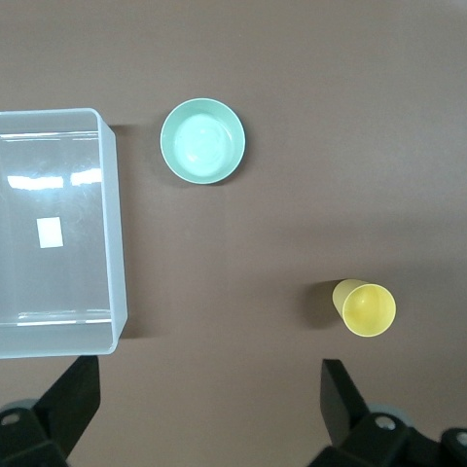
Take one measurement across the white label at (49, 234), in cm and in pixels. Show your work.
Real size ~ 4.5 cm
Edges: (48, 218), (51, 247)
Size in pixels = sqrt((51 - 48)**2 + (247 - 218)**2) = 29 px
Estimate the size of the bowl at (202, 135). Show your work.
Real size ~ 12.1 cm
Edges: (202, 98), (202, 183)
Size in pixels = 183 - 98 = 85 px
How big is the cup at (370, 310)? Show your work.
Real size ~ 9.1 cm
Edges: (332, 300), (394, 317)
Size in pixels = sqrt((394 - 332)**2 + (317 - 300)**2) = 64 px
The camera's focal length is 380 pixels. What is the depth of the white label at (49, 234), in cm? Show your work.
Depth = focal length * real size / size in pixels = 380 * 4.5 / 29 = 59.0 cm
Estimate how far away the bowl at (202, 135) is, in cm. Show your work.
Depth = focal length * real size / size in pixels = 380 * 12.1 / 85 = 54.1 cm
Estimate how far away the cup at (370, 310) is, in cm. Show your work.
Depth = focal length * real size / size in pixels = 380 * 9.1 / 64 = 54.0 cm
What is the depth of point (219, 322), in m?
0.607
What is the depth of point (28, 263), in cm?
58.5
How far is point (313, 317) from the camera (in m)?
0.612
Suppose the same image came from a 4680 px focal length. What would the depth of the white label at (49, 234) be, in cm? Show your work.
Depth = focal length * real size / size in pixels = 4680 * 4.5 / 29 = 726.2 cm
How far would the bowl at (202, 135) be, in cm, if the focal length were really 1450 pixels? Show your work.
Depth = focal length * real size / size in pixels = 1450 * 12.1 / 85 = 206.4 cm
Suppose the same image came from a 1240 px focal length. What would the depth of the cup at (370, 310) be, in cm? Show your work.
Depth = focal length * real size / size in pixels = 1240 * 9.1 / 64 = 176.3 cm
